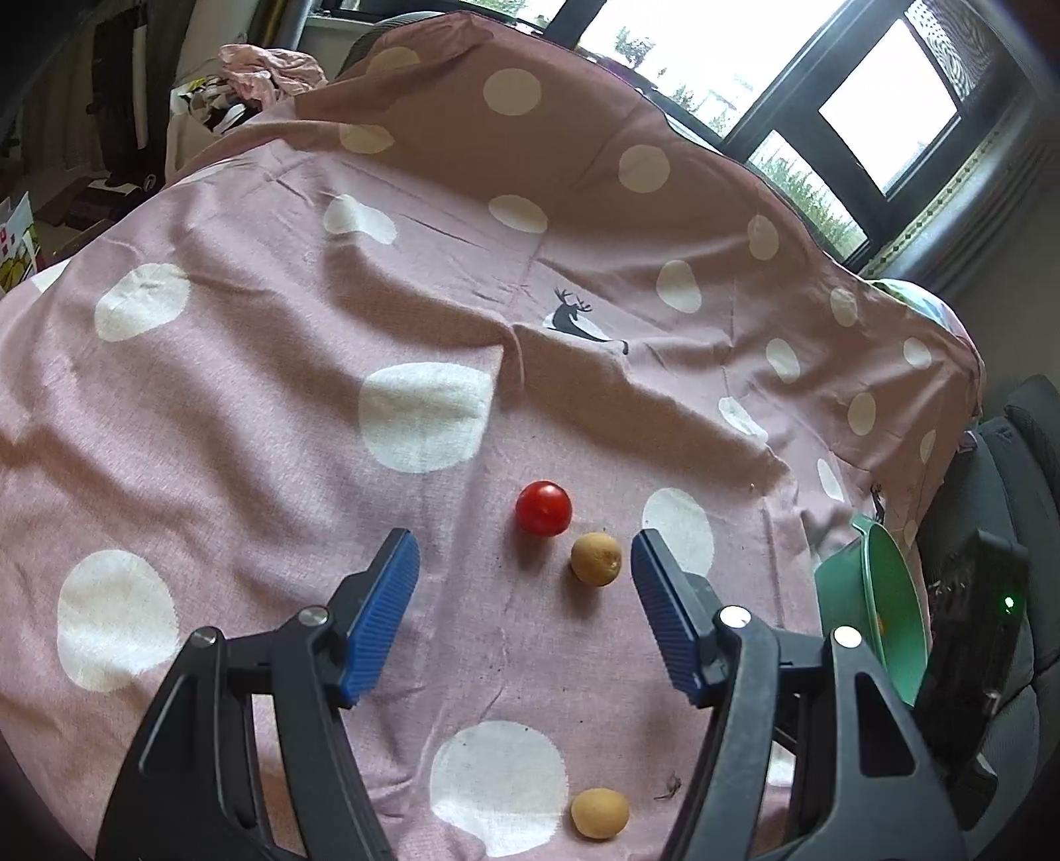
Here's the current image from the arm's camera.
Query: How does the cloth at column 462, row 273 compare with the tan round fruit at column 594, row 554 in distance from the camera? Answer farther or closer.
Result: farther
Query: left or right: which way must the green bowl at column 862, row 599 shift to be centred horizontally in the frame?
Result: left
Query: quick one: in the image, would the cloth at column 462, row 273 go down or up to get to the smooth red tomato at column 542, row 506?
Result: down
Query: where is the smooth red tomato at column 542, row 506 relative to the green bowl at column 862, row 599 in camera left/right, up/down, forward/back terms? Use meters.
Result: 0.232 left, 0.084 up and 0.008 back
Query: To be placed on the tan round fruit at column 594, row 554, does the cloth at column 462, row 273 have to go down or up in the frame?
Result: down
Query: Using the green bowl at column 862, row 599 as the anchor, say whether the tan round fruit at column 594, row 554 is right or left of it in the image.
Result: left
Query: To bring the cloth at column 462, row 273 to the green bowl at column 862, row 599, should the robot move it toward the left or the right side of the image?
Result: right
Query: Looking at this image, is the smooth red tomato at column 542, row 506 narrow enough for a gripper whose fingers open to 0.01 m? Answer yes or no.
Result: No
